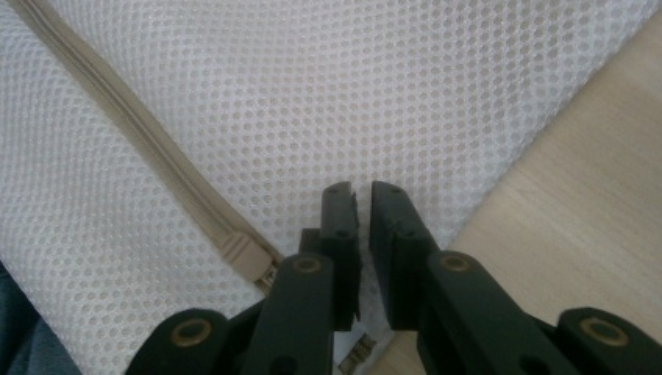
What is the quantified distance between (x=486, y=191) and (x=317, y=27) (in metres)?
0.075

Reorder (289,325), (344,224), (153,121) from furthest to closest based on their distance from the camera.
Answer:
(153,121) → (344,224) → (289,325)

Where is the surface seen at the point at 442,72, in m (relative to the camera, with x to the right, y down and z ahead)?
(0.034, -0.035, 0.102)

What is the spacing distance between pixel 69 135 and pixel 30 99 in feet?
0.076

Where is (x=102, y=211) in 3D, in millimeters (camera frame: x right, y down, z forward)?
(-79, 8, 117)

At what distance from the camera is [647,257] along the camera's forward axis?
98mm

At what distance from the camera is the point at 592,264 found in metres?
0.100

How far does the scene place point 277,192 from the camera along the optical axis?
0.102m

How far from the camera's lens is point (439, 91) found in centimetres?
10.2

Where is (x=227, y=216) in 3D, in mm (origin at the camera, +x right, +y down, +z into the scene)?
(-31, 9, 104)

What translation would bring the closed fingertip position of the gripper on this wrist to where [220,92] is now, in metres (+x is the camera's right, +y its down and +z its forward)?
(-0.045, -0.040, 0.001)

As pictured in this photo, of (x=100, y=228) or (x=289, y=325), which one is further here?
(x=100, y=228)

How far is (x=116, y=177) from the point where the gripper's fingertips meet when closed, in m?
0.083

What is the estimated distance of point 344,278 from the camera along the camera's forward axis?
2.93 inches

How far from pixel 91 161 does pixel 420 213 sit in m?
0.114

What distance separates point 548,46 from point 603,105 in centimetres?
2.5

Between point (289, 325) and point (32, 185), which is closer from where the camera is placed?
point (289, 325)

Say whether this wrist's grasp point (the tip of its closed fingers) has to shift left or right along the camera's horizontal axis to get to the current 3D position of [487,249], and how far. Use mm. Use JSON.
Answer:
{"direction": "right", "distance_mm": 40}

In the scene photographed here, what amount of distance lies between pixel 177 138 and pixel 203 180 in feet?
0.057

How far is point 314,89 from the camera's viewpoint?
108mm

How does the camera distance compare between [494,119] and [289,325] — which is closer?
[289,325]

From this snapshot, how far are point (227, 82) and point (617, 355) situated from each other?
0.125m

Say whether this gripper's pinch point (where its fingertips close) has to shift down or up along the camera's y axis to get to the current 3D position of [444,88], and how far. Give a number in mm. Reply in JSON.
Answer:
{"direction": "up", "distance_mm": 38}

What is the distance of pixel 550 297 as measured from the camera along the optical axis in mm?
101

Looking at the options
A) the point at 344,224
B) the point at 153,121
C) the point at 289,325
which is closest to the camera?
the point at 289,325

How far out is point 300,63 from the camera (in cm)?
11.1

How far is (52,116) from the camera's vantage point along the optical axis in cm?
12.5
